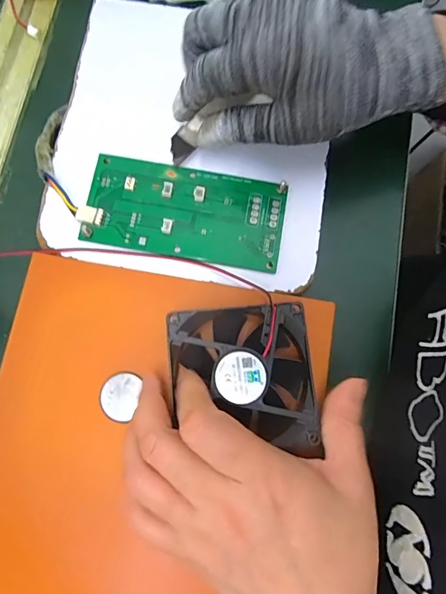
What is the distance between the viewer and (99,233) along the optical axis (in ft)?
0.90

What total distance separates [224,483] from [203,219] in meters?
0.17

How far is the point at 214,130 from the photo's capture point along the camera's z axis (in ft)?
0.83

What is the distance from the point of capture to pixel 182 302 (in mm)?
270

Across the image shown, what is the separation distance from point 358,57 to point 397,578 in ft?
0.87

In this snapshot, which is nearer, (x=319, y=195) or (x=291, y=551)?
(x=291, y=551)

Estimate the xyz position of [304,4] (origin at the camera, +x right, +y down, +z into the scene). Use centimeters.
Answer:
(4.1, -14.9, 20.6)

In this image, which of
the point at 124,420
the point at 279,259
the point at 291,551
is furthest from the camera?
the point at 279,259

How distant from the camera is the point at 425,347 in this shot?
236mm

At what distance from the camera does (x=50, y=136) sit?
291mm

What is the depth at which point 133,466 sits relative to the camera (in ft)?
0.63

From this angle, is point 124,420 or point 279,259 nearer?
point 124,420

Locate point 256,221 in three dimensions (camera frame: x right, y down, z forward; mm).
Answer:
(22, -52, 280)

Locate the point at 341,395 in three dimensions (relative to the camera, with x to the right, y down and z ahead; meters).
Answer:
(0.063, 0.053, 0.222)

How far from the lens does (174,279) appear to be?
0.889 feet

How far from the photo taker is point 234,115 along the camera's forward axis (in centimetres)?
24.7

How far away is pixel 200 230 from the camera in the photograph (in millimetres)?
277

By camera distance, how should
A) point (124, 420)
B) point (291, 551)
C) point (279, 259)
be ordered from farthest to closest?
point (279, 259)
point (124, 420)
point (291, 551)

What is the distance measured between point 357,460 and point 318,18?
0.741 ft

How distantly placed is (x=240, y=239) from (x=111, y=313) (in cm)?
10.0

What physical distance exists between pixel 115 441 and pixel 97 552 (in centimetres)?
6.1

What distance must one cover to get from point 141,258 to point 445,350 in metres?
0.19
